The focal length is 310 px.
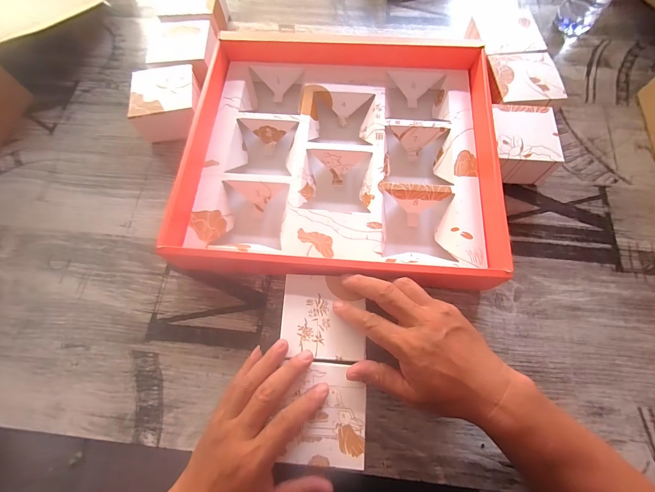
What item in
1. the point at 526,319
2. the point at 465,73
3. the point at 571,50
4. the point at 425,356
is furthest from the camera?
the point at 571,50

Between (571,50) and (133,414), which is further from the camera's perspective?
(571,50)

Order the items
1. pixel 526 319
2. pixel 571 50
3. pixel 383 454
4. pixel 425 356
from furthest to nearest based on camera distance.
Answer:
pixel 571 50 → pixel 526 319 → pixel 383 454 → pixel 425 356

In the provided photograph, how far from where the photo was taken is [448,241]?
1.210 ft

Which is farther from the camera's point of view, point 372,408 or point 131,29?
point 131,29

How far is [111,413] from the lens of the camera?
0.341 metres

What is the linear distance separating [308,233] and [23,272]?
0.378m

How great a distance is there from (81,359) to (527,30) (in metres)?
0.731

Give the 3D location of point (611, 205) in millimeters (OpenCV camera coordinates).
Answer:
(371, -53, 409)

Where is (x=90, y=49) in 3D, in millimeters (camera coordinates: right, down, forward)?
(-409, -338, 539)

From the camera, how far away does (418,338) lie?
267 millimetres

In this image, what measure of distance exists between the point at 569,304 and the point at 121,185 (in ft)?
1.985

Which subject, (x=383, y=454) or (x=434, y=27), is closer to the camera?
(x=383, y=454)

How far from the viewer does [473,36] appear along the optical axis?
1.529 feet

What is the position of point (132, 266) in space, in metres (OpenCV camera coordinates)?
(-0.251, 0.026, 0.402)

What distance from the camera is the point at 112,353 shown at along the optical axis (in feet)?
1.202

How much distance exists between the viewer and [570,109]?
46.6 cm

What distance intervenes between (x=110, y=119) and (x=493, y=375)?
1.994 feet

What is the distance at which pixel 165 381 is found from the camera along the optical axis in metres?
0.353

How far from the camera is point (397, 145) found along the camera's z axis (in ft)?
1.408

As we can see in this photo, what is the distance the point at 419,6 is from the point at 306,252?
50.6 centimetres

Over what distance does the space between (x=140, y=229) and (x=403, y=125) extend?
14.94 inches

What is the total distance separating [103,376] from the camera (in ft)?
1.169
